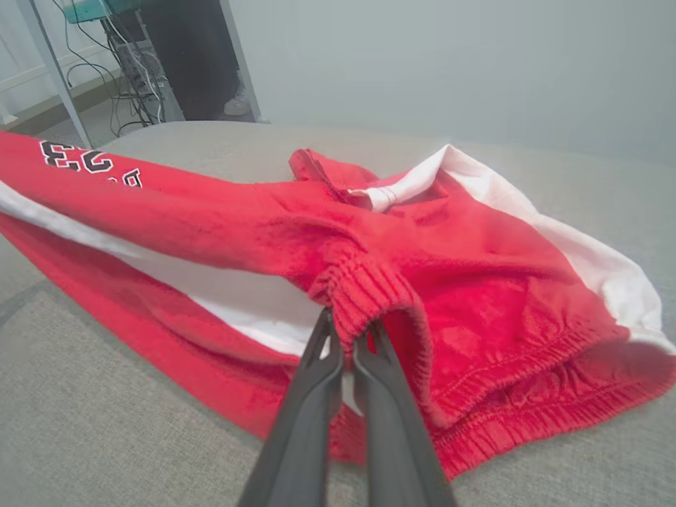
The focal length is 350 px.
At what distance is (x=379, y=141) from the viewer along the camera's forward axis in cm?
39.7

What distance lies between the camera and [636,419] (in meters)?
0.139

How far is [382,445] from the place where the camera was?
0.059 m

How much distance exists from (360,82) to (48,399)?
679 mm

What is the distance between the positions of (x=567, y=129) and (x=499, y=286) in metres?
0.531

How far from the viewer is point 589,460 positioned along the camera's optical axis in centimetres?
13.2

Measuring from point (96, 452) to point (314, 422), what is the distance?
185 mm

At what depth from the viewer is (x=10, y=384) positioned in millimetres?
220

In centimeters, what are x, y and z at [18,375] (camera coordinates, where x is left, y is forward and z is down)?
(21.3, 22.2, 8.1)

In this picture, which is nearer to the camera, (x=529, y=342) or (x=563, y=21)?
(x=529, y=342)

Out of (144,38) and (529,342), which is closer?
(529,342)

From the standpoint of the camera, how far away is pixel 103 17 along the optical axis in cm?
102.8

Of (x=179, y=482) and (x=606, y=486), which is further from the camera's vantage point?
(x=179, y=482)

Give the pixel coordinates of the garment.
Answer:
(232,219)

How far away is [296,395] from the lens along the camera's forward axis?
2.70 inches

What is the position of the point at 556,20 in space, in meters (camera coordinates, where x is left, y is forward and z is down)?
(-0.306, 0.490, -0.326)

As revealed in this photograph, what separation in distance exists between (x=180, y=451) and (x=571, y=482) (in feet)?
0.585

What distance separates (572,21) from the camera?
1.580ft
